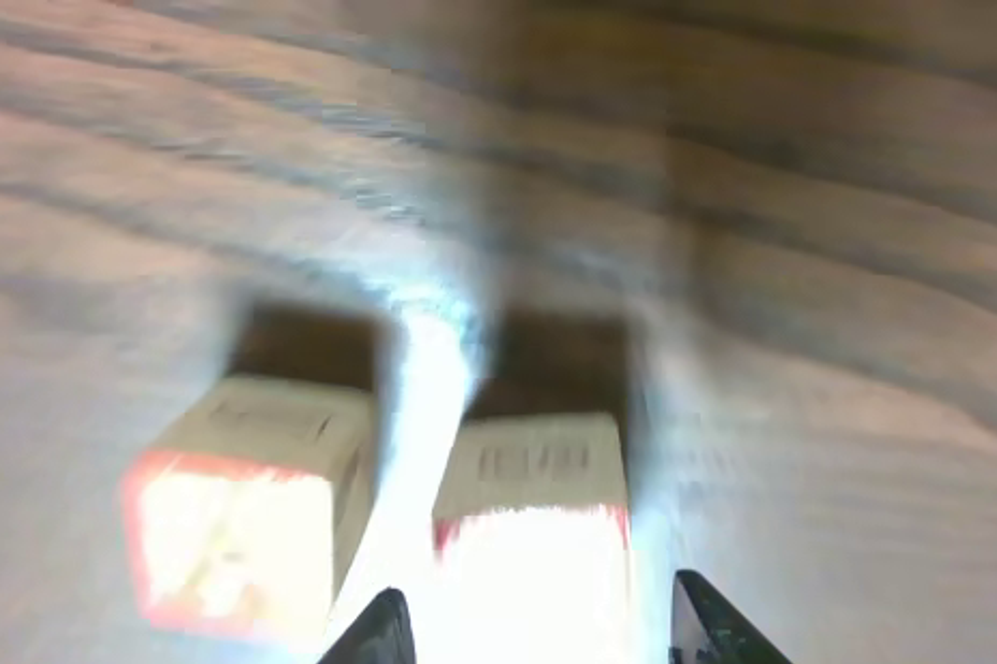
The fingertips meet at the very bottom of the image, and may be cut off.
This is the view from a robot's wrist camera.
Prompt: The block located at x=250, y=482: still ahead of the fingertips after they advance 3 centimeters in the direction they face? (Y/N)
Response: N.

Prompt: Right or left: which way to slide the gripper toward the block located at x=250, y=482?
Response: The block located at x=250, y=482? left.

